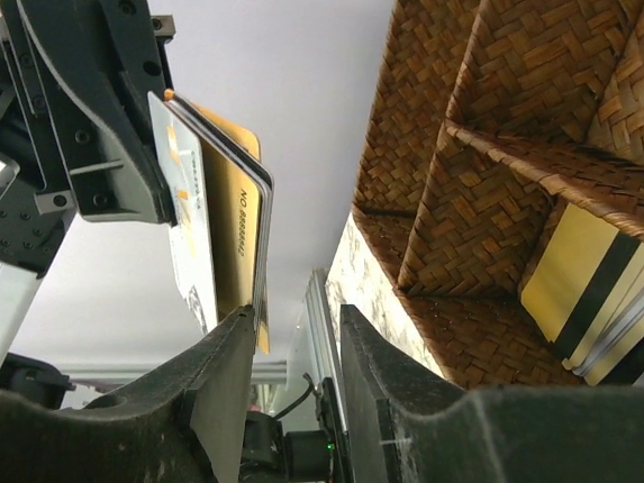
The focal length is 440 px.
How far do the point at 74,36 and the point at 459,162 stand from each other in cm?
18.4

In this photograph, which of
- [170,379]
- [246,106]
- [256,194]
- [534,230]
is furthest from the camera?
[246,106]

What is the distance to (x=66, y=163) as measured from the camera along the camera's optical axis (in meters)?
0.202

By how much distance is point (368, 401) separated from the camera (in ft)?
0.229

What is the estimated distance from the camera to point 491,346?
0.219 metres

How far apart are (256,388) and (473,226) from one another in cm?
76.4

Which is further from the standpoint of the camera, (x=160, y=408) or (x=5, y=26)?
(x=5, y=26)

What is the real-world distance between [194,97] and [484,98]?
39.1 cm

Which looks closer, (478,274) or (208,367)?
(208,367)

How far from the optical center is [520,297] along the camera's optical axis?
0.257 metres

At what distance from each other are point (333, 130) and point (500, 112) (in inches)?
14.59

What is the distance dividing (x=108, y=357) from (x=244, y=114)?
57.0 centimetres

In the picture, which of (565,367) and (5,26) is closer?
(5,26)

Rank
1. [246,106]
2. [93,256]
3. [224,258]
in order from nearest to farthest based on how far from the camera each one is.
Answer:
[224,258] < [246,106] < [93,256]

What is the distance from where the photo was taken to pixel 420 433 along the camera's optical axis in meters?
0.042

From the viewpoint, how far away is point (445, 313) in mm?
240

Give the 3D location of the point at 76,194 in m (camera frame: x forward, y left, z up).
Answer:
(0.206, 0.116, 0.022)

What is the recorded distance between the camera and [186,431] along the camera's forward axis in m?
0.066

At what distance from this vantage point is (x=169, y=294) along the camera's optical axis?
73.0cm

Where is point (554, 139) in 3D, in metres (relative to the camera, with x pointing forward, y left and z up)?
(0.221, -0.116, 0.051)

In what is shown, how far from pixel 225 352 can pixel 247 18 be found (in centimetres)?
44.9

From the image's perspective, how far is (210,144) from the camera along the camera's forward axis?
0.374 ft

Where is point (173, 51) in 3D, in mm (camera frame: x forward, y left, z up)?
(473, 160, 205)
